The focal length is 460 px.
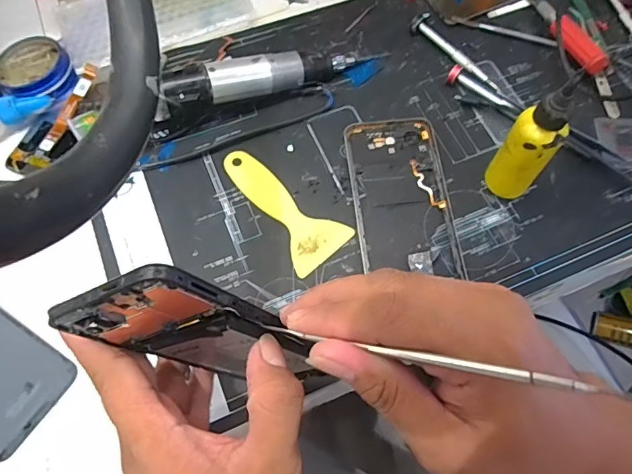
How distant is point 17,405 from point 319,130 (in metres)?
0.304

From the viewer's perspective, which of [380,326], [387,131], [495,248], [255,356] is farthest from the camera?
[387,131]

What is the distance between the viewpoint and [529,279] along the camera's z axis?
1.157ft

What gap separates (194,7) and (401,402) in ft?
1.362

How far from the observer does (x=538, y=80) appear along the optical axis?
430 millimetres

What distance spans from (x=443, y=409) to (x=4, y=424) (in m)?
0.295

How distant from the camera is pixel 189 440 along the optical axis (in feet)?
0.662

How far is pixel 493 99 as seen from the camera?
40.9 cm

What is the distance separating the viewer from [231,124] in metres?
0.411

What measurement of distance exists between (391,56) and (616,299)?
0.880m

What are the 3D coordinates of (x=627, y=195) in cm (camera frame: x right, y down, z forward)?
(25.8, -3.4, 37.7)

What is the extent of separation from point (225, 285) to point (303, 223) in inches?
3.06

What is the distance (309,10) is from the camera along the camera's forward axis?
465 mm

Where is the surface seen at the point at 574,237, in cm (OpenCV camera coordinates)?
(20.6, 0.0, 36.2)

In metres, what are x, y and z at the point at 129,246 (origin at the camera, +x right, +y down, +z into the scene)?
(-0.144, 0.008, 0.367)

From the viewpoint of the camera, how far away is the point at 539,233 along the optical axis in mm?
366

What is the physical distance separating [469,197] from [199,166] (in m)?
0.226

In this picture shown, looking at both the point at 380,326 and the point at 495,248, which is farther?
the point at 495,248

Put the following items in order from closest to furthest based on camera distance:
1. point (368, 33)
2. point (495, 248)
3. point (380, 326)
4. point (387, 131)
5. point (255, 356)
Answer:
point (380, 326), point (255, 356), point (495, 248), point (387, 131), point (368, 33)

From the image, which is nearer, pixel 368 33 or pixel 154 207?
pixel 154 207

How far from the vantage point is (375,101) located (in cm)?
42.0

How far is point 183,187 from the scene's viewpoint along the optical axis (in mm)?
387

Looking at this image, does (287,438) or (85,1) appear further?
(85,1)
